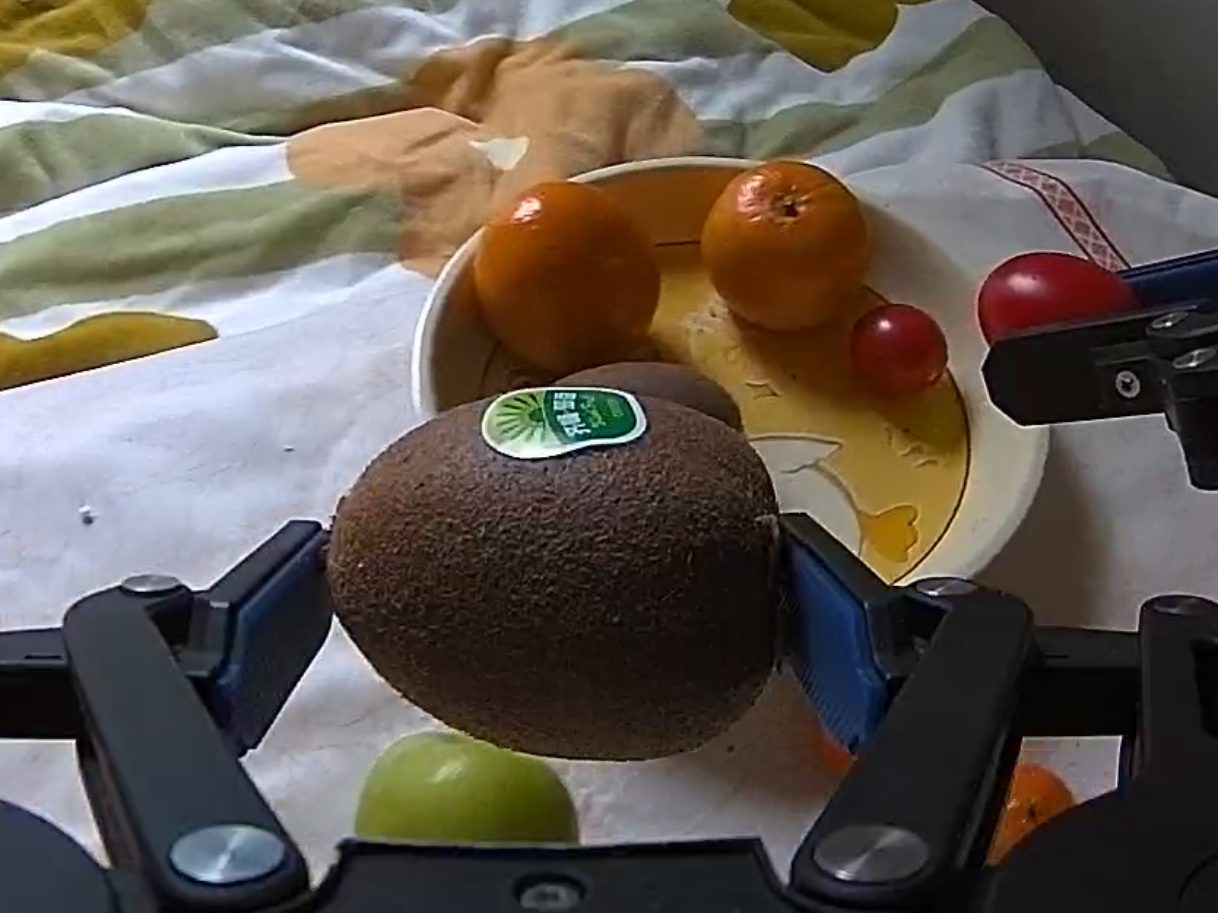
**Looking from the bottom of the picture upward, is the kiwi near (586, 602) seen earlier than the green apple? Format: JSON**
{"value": "no"}

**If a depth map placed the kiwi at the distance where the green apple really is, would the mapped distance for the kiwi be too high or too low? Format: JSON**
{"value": "too high"}

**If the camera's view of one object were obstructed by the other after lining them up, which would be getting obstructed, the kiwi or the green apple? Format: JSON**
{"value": "the green apple"}

